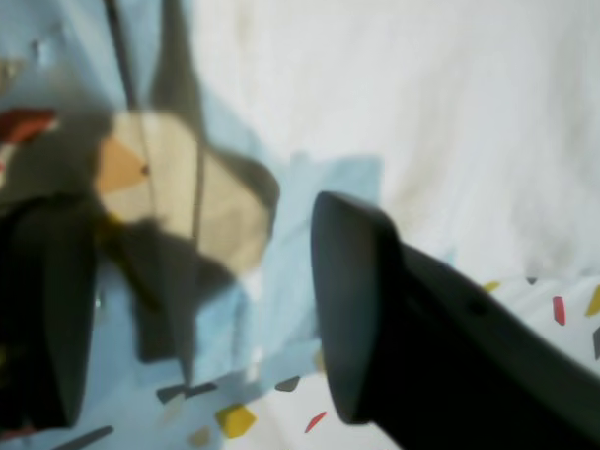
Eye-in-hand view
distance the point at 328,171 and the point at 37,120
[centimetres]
My estimate is 6.4 cm.
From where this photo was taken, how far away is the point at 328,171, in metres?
Looks like 0.127 m.
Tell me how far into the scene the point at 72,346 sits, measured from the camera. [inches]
It's roughly 3.3 in from the lens.
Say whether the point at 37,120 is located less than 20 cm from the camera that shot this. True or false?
true
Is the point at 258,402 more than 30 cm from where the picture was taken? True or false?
false
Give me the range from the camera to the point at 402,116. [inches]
Around 5.2 in.
